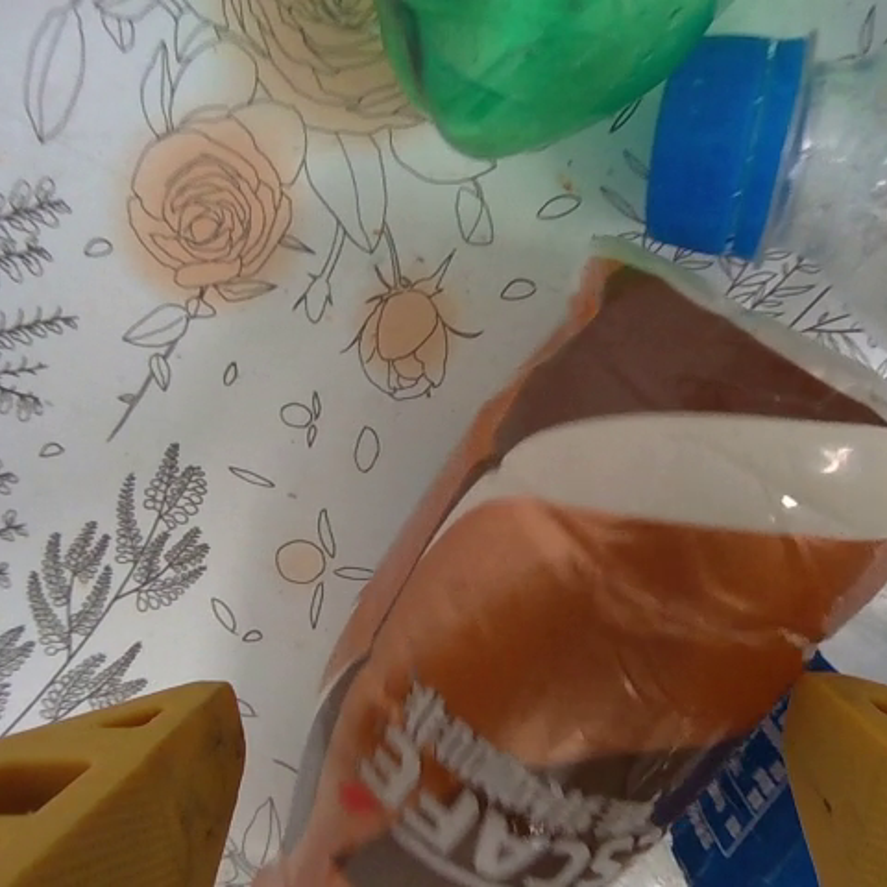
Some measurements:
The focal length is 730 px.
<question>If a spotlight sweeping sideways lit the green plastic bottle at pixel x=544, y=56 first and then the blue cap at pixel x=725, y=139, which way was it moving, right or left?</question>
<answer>Right.</answer>
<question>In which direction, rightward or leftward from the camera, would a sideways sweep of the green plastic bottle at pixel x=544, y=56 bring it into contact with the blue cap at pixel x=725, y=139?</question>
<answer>Rightward.</answer>
